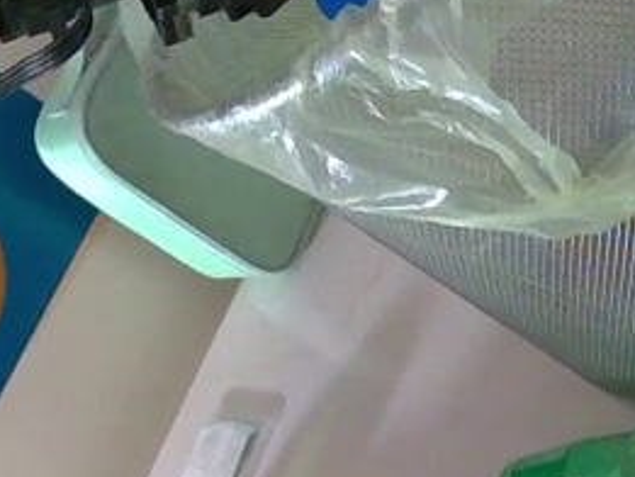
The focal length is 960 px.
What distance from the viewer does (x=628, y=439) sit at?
16.23 inches

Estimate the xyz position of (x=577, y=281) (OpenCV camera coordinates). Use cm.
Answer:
(10.1, 1.7, 36.9)

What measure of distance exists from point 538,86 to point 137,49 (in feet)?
0.630

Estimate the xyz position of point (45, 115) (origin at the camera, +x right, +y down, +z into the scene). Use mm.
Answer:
(-206, -92, 743)

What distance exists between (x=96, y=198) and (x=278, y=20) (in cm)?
33.9

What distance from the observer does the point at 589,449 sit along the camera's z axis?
1.378 ft

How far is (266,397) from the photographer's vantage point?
29.14 inches

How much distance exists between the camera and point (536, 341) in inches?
17.26

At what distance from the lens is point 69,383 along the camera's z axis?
833 mm

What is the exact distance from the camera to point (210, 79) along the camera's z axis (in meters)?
0.417

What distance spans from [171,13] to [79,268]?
1.771 feet

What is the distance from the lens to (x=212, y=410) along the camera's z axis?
31.04 inches

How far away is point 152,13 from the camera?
344 millimetres

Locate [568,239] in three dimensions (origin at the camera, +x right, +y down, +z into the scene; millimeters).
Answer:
(91, 1, 348)

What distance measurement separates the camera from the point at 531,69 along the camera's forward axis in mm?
281

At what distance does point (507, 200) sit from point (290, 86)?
0.270 ft
